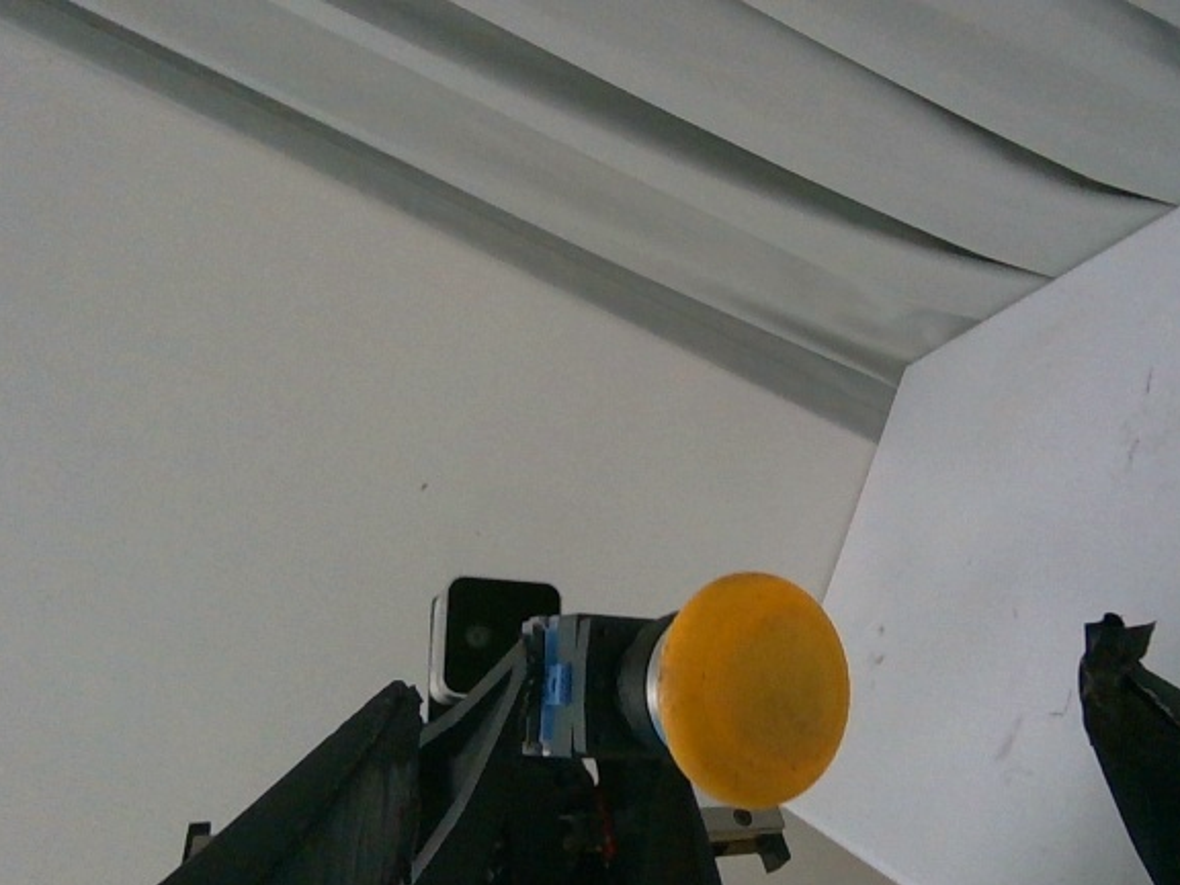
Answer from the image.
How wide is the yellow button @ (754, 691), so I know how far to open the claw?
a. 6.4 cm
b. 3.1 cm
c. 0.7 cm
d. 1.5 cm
b
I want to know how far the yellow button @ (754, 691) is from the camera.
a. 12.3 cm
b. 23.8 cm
a
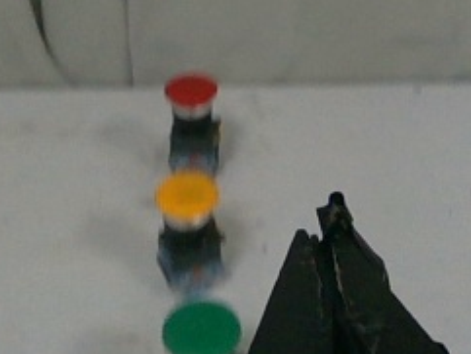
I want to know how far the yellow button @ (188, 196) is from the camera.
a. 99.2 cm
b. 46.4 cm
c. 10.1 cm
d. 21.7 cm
b
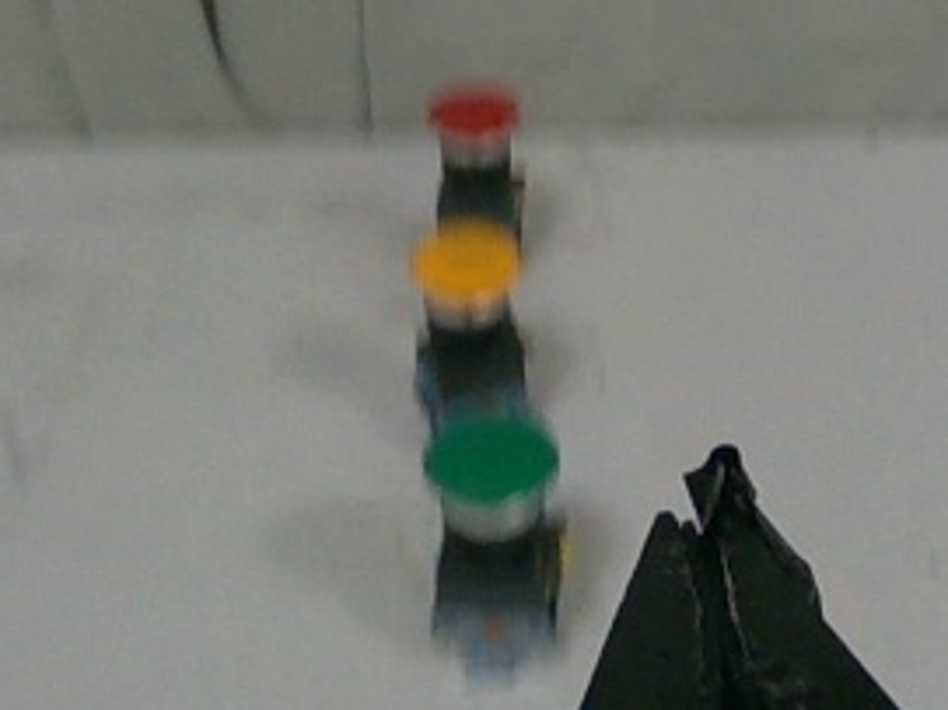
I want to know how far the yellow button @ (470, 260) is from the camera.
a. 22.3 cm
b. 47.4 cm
b
